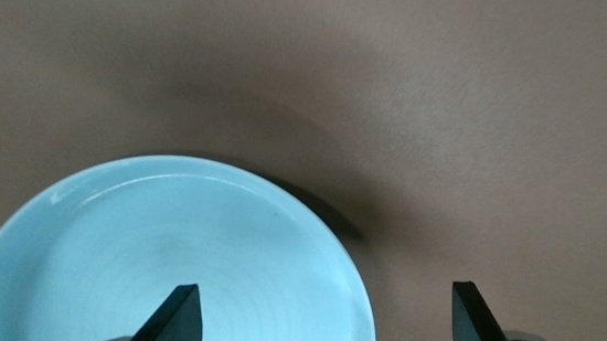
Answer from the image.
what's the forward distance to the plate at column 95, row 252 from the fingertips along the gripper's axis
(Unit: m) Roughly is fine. 0.04 m
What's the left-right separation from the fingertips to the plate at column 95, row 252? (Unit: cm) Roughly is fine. 11 cm to the left
